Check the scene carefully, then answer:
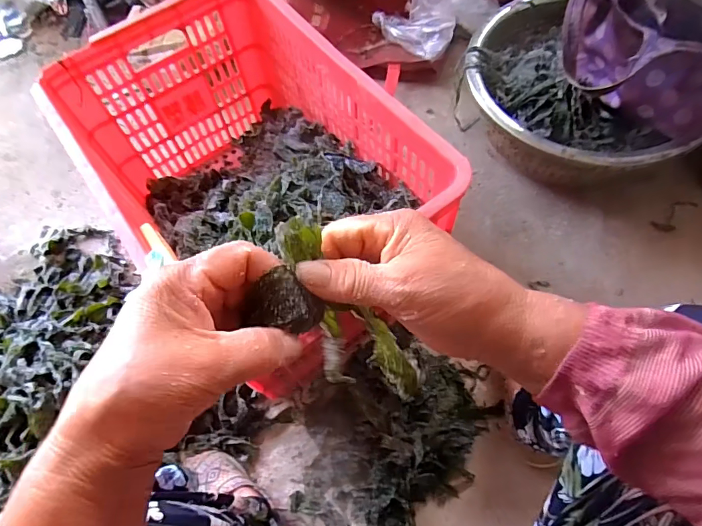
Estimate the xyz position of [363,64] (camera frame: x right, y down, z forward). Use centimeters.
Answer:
(2.9, -43.9, 98.8)

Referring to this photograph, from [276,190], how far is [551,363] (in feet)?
1.514

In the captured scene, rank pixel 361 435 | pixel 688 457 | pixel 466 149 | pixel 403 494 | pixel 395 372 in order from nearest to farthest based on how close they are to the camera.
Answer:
1. pixel 688 457
2. pixel 395 372
3. pixel 403 494
4. pixel 361 435
5. pixel 466 149

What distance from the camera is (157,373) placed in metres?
0.168

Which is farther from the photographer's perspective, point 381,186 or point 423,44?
point 423,44

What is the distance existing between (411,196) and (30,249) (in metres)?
0.734

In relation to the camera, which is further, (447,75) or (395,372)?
(447,75)

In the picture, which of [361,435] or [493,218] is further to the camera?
[493,218]

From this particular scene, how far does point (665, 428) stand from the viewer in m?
0.185

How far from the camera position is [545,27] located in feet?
2.947

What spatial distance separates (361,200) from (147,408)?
1.465 ft

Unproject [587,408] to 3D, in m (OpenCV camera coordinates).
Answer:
(0.111, 0.069, 0.198)

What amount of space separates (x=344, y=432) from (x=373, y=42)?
0.884 metres

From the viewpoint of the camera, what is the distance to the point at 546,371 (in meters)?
0.209

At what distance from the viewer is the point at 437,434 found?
1.943ft

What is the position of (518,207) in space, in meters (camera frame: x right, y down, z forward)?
(0.317, -0.103, 0.820)

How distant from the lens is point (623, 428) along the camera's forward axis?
19.1 cm

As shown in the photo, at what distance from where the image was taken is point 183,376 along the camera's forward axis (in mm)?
170

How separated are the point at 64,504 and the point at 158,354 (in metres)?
0.065

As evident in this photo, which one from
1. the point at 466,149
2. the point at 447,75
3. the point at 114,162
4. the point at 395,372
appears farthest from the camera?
the point at 447,75

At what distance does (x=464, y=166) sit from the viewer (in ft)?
1.584

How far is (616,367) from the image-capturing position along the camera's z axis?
19.0 centimetres

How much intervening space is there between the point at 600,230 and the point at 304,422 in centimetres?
61.8
